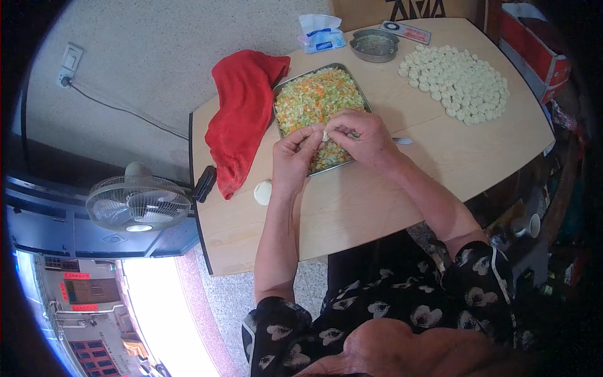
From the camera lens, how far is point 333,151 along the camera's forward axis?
39.3cm

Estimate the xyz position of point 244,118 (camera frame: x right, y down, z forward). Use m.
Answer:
(-0.141, -0.170, 0.444)

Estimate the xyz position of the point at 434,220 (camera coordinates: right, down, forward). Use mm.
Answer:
(239, 60, 285)

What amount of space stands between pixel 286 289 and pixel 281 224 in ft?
0.462

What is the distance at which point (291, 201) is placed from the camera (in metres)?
0.335

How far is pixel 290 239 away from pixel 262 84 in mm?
367

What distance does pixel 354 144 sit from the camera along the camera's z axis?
0.284 m

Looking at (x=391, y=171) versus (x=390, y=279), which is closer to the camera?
(x=391, y=171)

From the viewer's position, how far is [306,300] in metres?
1.079

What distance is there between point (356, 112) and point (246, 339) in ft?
1.426

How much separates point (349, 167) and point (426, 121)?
212mm

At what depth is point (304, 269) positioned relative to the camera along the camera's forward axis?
43.35 inches

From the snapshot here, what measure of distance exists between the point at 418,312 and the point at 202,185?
578 mm

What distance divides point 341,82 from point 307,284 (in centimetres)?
109.5

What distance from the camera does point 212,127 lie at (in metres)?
0.501

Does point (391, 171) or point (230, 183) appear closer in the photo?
point (391, 171)

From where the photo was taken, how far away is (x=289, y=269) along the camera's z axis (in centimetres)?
35.7

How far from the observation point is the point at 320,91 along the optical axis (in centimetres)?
35.0

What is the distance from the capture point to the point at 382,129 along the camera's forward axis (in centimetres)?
25.4

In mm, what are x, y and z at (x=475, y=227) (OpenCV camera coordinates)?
(317, 73, 240)
